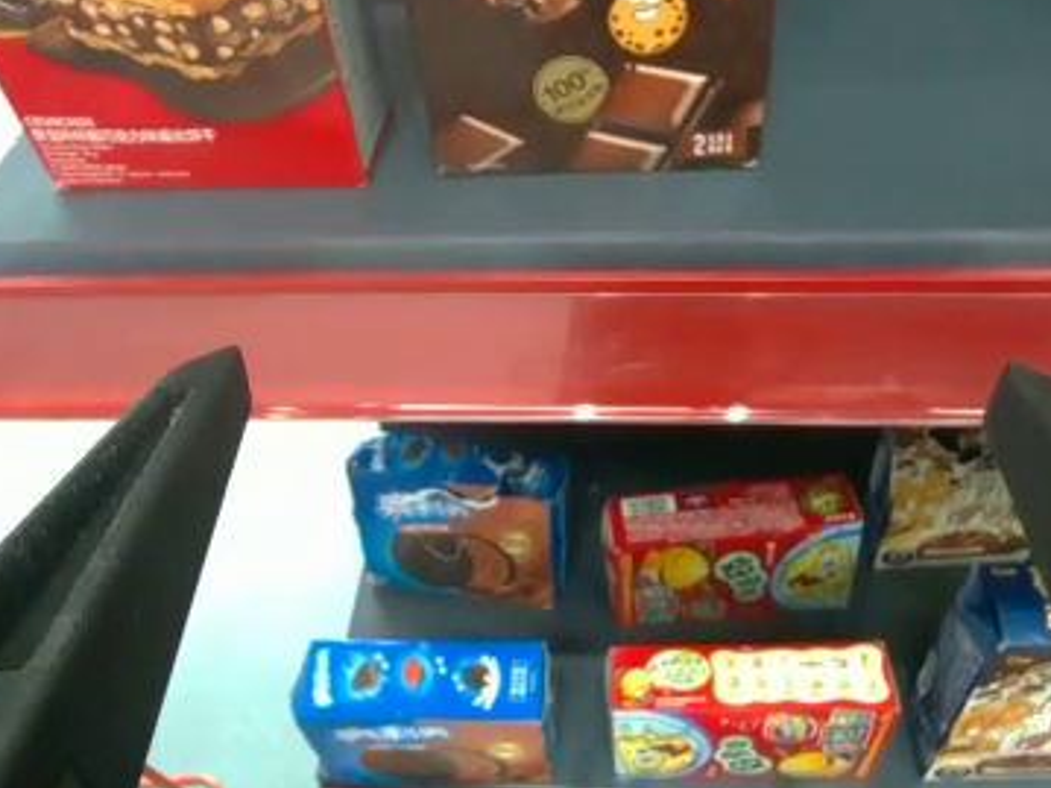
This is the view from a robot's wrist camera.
[request] Would turning the camera right swing it toward or away from the orange box seen at (727, 710)?
Options: away from | toward
[reply] toward
[request] Suppose a half-photo thumbnail must include the wafer box seen at (168, 19). Which half, left or right, should it show?
Options: left | right
[reply] left
[request] Is the horizontal gap from the wafer box seen at (168, 19) to the right edge bigger than half the image width?
Options: no | yes
[reply] yes
